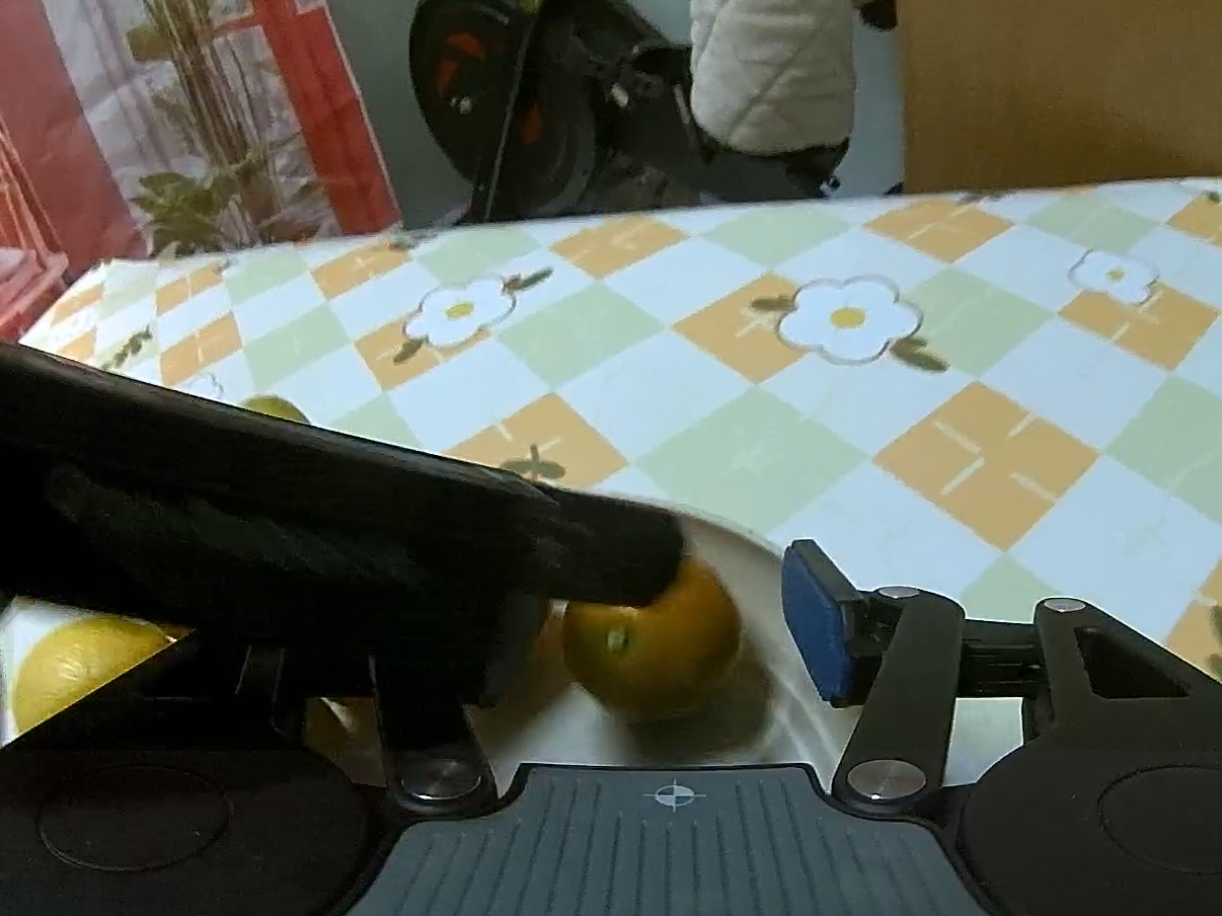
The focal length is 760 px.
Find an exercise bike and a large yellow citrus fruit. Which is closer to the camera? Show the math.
Exercise bike: at (539, 77), depth ≈ 111.5 cm
Large yellow citrus fruit: at (652, 663), depth ≈ 15.2 cm
Comparison: 15.2 < 111.5
Closer: large yellow citrus fruit
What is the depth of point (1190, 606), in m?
0.17
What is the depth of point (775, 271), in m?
0.33
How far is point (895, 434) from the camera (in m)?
0.24
